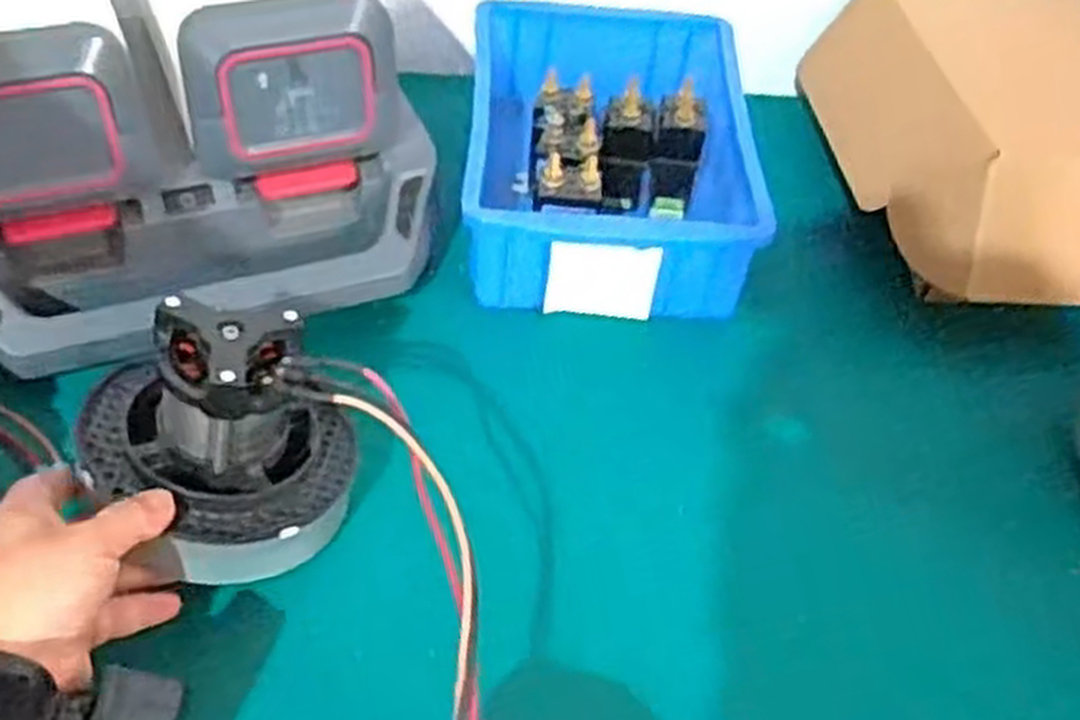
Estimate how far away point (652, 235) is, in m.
0.622
